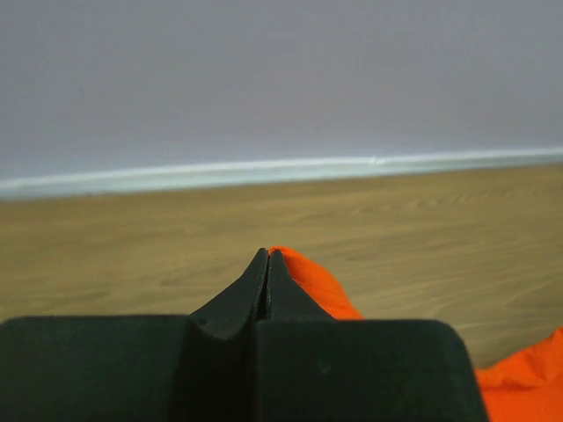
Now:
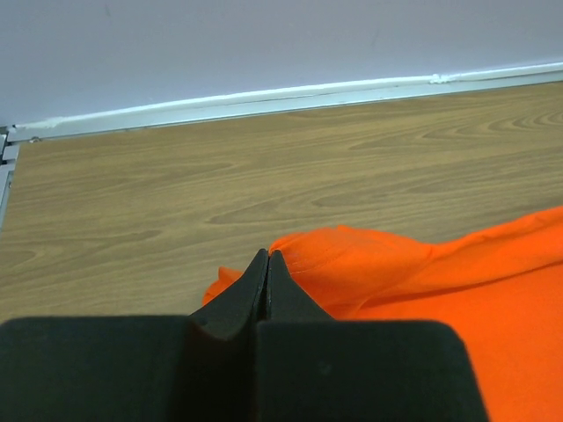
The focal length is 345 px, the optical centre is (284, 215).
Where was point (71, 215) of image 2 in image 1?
[20, 275]
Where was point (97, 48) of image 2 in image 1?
[68, 122]
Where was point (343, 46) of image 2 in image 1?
[291, 132]
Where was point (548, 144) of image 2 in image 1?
[465, 221]
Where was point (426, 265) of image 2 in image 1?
hidden
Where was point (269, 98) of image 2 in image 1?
[225, 172]
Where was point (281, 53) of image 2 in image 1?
[237, 134]
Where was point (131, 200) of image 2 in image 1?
[84, 261]
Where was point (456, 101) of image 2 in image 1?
[389, 181]
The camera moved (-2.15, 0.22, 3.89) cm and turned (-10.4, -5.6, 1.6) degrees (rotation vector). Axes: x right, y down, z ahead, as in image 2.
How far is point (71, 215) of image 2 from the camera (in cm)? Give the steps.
Same point in image 1: (20, 275)
Lens distortion: small
With the camera's turn undone = (20, 275) rotated by (10.4, 5.6, -1.6) degrees = (74, 216)
Shift in x = 74 - 71 = 3 px, too small to triangulate
Estimated depth: about 38.6 cm
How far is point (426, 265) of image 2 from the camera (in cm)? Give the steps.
Same point in image 1: hidden, so can't triangulate
Estimated depth: about 33.7 cm
